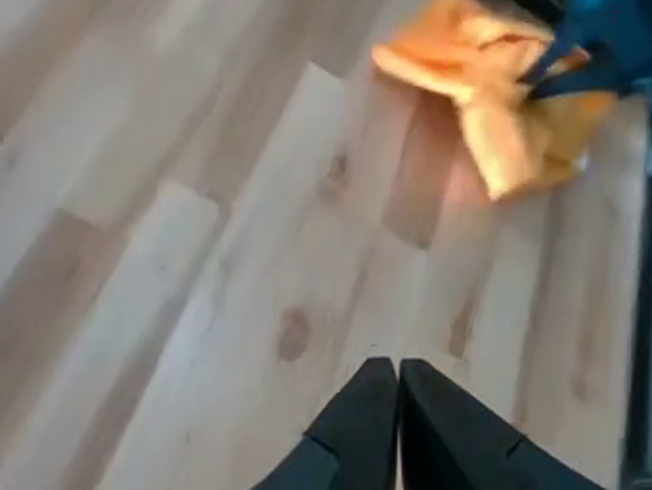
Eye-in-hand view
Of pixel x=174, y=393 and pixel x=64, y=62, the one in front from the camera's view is pixel x=174, y=393.
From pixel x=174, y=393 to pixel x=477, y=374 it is 19.9cm.
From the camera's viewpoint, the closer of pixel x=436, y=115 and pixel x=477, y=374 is pixel x=477, y=374.
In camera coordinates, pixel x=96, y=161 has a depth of 37.2cm.
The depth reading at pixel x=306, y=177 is 42.4cm.
